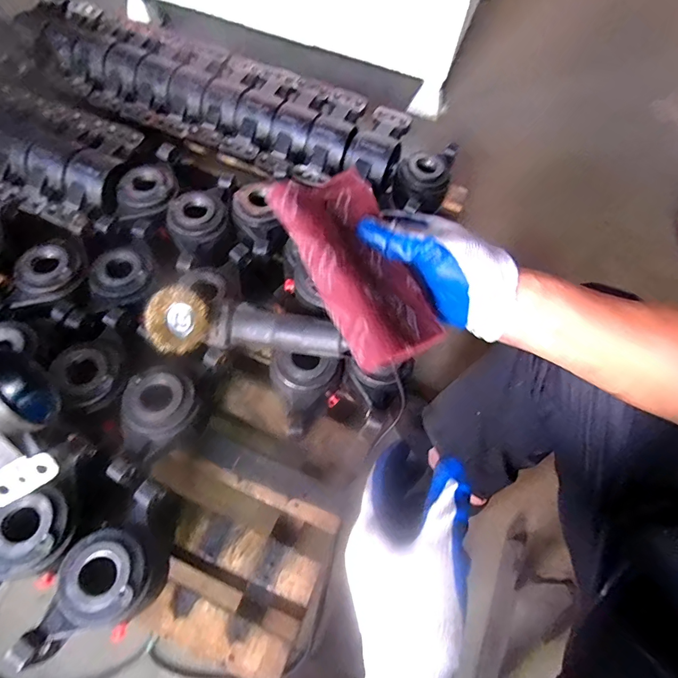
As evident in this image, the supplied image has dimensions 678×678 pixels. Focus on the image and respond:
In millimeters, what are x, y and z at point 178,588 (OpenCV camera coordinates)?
(-227, 353, 592)

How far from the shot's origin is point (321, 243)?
29.9 centimetres

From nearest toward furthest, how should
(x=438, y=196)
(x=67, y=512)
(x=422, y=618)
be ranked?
(x=422, y=618), (x=67, y=512), (x=438, y=196)

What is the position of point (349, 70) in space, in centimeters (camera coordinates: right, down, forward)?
(3.2, -79.3, 123.8)

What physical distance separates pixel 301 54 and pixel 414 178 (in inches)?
27.30

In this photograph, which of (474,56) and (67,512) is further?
(474,56)

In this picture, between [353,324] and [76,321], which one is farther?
[76,321]

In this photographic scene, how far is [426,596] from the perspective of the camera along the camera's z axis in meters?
0.241

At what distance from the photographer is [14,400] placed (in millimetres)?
583

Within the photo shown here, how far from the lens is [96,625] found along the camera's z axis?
0.493 meters

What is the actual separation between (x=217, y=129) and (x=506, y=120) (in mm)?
1084

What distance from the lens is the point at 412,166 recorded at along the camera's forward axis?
86.5 cm

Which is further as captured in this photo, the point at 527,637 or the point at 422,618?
the point at 527,637

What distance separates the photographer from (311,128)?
34.79 inches

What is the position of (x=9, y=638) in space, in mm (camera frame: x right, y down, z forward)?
(-493, 448, 627)

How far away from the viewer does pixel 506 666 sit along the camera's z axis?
640mm

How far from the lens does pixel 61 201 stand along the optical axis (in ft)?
2.596

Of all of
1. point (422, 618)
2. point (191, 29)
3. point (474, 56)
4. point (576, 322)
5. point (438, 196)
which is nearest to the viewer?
point (422, 618)

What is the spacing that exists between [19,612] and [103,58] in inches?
43.74

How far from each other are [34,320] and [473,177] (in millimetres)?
1146

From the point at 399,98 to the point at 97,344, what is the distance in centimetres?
110.1

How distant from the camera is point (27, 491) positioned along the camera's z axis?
520 millimetres

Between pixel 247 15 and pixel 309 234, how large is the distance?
49.54 inches
